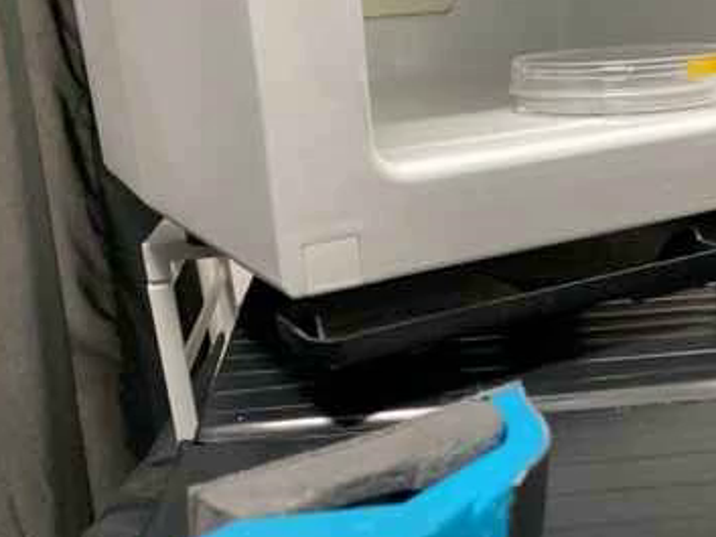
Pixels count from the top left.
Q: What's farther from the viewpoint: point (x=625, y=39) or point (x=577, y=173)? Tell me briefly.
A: Of point (x=625, y=39) and point (x=577, y=173), the one sitting further away is point (x=625, y=39).
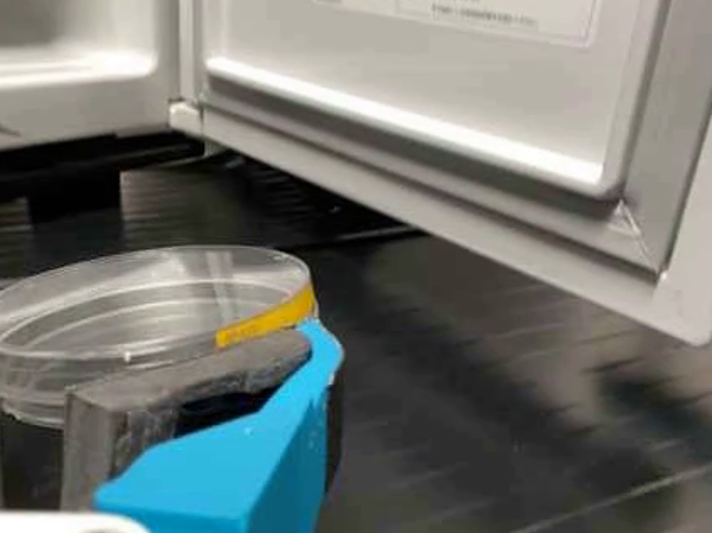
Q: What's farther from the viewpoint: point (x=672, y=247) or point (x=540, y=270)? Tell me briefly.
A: Of point (x=672, y=247) and point (x=540, y=270), the one sitting further away is point (x=540, y=270).
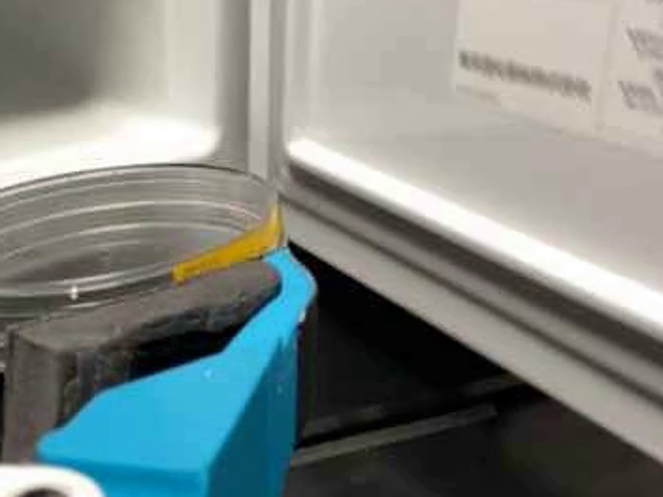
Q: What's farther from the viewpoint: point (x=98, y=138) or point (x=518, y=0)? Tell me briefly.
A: Of point (x=98, y=138) and point (x=518, y=0), the one sitting further away is point (x=98, y=138).
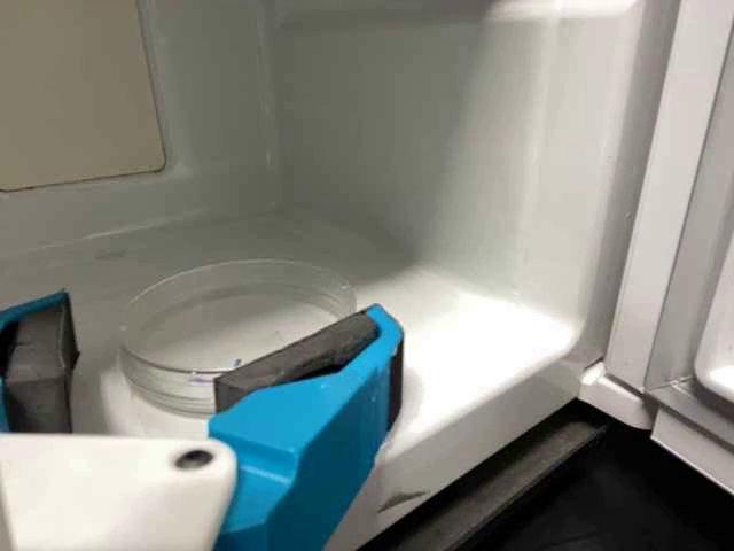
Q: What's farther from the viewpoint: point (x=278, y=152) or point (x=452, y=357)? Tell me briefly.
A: Of point (x=278, y=152) and point (x=452, y=357), the one sitting further away is point (x=278, y=152).
